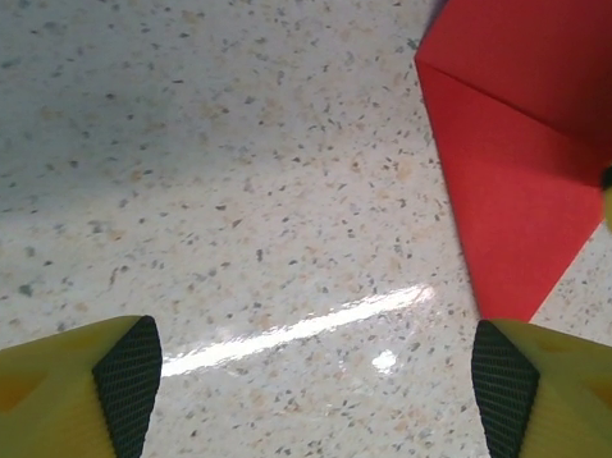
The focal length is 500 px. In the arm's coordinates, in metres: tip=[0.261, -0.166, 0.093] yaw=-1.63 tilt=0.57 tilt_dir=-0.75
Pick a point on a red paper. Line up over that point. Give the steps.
Red paper: at (571, 44)
Where the gripper would land: (224, 249)
Error right in the picture: about 0.123 m
Error up in the picture: about 0.073 m
Picture right, in the arm's axes = (cos(yaw), sin(yaw)) = (cos(-1.63), sin(-1.63)) = (-0.059, -0.998)
Picture up, in the arm's axes = (-sin(yaw), cos(yaw)) = (0.998, -0.059)
Move = error right * picture right + error up * picture up = 0.123 * (-0.059, -0.998) + 0.073 * (0.998, -0.059) = (0.066, -0.127) m
New position = tip + move = (0.261, -0.166) + (0.066, -0.127) = (0.327, -0.293) m
Distance to move = sqrt(0.066^2 + (-0.127)^2) = 0.143 m
Lined up to begin with (within 0.02 m)? 0.143 >= 0.02, so no
